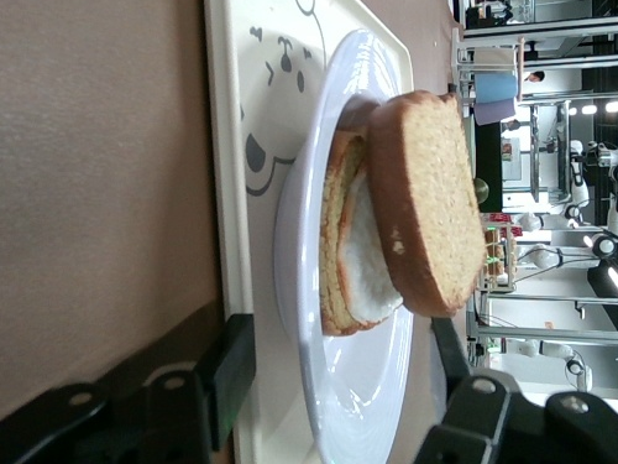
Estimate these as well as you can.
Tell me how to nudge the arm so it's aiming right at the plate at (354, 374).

Move 0.2 cm right and 4.6 cm down to align with the plate at (354, 374).

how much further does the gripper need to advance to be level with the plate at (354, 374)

The plate at (354, 374) is 7.2 cm ahead.

